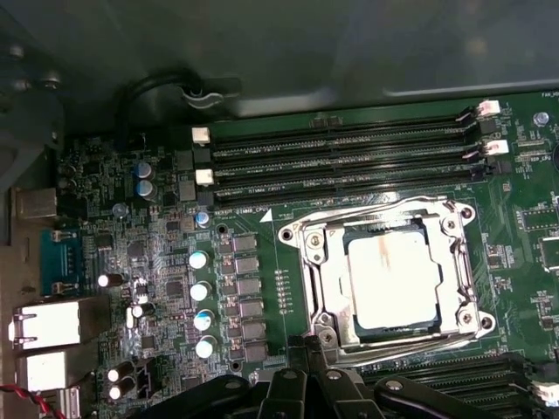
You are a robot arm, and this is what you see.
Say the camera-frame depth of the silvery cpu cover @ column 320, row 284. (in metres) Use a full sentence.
From where the picture was taken, the silvery cpu cover @ column 320, row 284 is about 0.166 m away.
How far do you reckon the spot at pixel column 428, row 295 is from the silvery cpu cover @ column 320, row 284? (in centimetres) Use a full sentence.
A straight line from the spot at pixel column 428, row 295 to the silvery cpu cover @ column 320, row 284 would be 5.2 cm long.
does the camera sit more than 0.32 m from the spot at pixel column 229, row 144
no
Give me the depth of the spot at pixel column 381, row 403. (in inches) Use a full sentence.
Along the camera's viewing axis, the spot at pixel column 381, row 403 is 4.0 in out.
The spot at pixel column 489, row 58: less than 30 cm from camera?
yes
